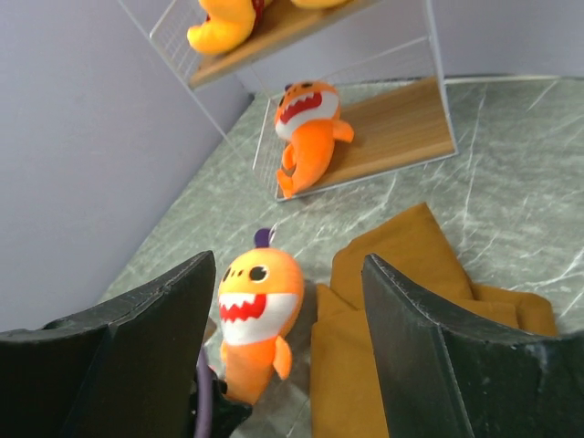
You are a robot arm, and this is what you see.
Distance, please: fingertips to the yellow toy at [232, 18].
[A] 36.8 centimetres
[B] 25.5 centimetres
[A]

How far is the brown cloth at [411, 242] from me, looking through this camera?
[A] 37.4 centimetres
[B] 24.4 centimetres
[A]

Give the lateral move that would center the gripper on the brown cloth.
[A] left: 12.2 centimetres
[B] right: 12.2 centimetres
[B]

